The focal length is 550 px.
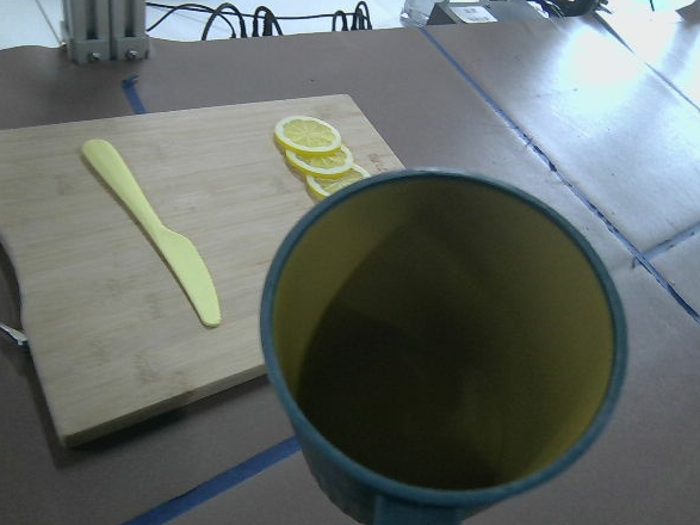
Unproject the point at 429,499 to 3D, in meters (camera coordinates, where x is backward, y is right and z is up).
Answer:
(-0.088, 0.013, -0.038)

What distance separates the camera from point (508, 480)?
146 millimetres

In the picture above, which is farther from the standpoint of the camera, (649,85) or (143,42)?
(649,85)

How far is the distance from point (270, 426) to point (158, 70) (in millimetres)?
347

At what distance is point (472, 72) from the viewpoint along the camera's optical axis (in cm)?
70.4

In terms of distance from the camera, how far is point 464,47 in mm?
739

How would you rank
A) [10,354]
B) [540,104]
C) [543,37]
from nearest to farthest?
[10,354] → [540,104] → [543,37]

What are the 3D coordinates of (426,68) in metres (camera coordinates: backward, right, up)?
(-0.673, 0.093, 0.235)

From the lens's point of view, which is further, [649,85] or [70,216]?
[649,85]

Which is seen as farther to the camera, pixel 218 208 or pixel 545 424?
pixel 218 208

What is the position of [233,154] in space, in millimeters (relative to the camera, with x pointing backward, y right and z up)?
(-456, -96, 89)

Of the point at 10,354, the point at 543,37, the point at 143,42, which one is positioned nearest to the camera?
the point at 10,354

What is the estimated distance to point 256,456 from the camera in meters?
0.33

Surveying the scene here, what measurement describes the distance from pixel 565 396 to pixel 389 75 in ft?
1.86

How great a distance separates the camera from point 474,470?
0.550 feet

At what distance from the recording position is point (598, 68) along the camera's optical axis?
0.83 m

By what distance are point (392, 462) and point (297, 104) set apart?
41.0cm

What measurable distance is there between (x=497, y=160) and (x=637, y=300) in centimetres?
19.9

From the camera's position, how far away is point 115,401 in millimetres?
308

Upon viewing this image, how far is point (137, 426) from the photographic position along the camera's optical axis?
1.042 ft

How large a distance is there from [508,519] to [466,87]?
1.635 ft

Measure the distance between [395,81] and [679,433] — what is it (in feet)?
1.47

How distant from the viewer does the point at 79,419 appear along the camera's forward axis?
0.30 meters
